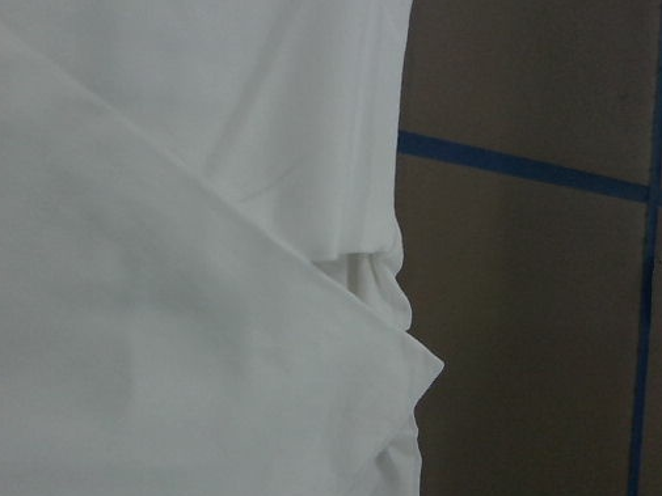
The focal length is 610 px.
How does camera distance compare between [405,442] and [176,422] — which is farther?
[405,442]

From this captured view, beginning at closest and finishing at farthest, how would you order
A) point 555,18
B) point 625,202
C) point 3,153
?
point 3,153, point 555,18, point 625,202

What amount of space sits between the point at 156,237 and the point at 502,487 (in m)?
0.208

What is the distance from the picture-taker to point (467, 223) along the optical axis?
0.287 meters

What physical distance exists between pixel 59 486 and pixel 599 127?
306 mm

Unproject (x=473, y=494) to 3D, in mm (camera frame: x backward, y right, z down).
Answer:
(-292, 67, 116)

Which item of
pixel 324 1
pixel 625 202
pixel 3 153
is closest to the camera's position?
pixel 3 153

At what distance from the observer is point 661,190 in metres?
0.361

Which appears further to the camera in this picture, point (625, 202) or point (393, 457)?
point (625, 202)

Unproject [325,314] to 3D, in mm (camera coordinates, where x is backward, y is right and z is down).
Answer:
(-239, -2, 26)

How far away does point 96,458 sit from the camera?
0.665 feet

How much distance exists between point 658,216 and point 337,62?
22.9 centimetres

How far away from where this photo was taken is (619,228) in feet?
1.124

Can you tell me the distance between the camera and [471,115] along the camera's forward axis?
28.7 centimetres

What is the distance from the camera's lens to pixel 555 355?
318mm

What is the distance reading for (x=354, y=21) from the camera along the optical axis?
253mm

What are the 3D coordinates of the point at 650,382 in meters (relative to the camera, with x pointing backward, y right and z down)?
(-0.359, 0.186, 0.079)

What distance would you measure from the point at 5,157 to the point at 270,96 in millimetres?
95

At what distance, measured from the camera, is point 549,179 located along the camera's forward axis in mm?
314

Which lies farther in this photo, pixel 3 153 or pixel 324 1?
pixel 324 1

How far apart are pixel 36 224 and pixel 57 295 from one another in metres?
0.024

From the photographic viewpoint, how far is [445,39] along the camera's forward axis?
27.8cm

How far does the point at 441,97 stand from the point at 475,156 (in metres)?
0.033
